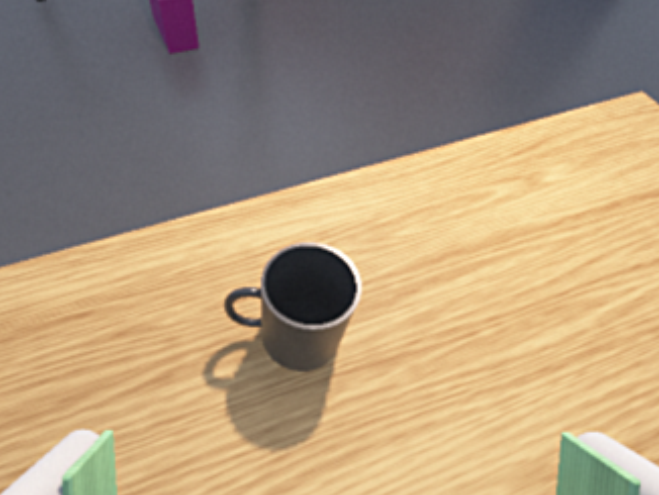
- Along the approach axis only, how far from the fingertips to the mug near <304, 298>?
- 37.9 centimeters
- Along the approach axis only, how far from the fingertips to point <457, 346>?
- 36.1 centimeters
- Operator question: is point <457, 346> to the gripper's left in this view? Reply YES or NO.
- NO
